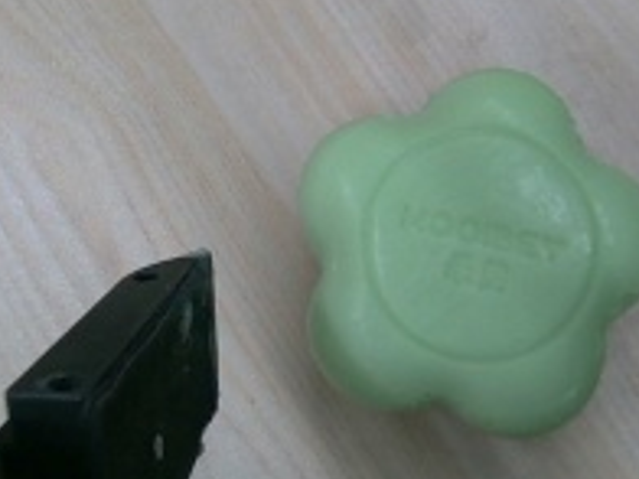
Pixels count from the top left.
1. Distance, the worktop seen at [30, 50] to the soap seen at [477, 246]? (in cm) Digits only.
11
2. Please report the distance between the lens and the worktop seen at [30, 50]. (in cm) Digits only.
16
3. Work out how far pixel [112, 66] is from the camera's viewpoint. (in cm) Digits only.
16
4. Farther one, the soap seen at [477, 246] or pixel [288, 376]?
pixel [288, 376]
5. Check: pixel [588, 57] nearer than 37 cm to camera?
yes
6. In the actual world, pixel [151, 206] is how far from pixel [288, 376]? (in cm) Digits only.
5
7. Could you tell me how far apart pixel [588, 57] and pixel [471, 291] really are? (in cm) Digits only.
7
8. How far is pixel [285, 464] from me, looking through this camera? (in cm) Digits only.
15
